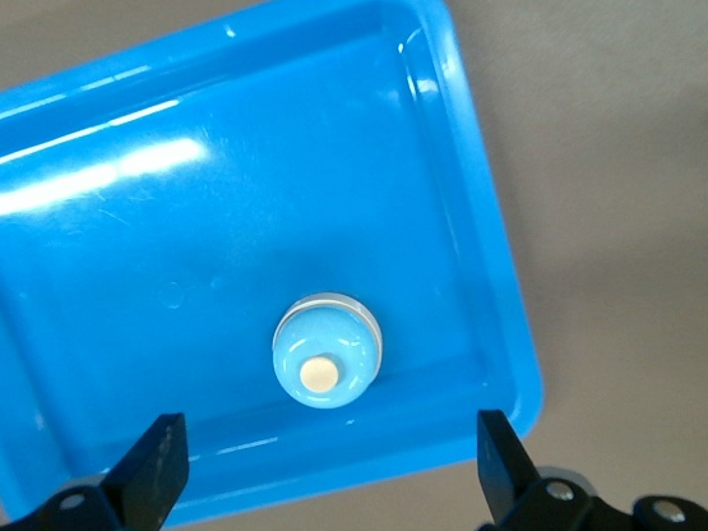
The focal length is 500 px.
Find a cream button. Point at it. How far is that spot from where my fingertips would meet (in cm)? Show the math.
Where the fingertips would meet: at (331, 420), depth ≈ 16.4 cm
Cream button: at (323, 364), depth ≈ 25.7 cm
Forward = object depth − fingertip depth = 25.7 − 16.4 = 9.3 cm
Right of the fingertips ≈ -1.0 cm
Down from the fingertips ≈ 0.5 cm
Total distance = √(forward² + right² + down²) = √(9.3² + (-1.0)² + 0.5²) = 9.4 cm
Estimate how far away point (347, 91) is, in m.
0.27
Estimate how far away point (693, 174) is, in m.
0.27
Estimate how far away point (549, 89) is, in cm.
26.8
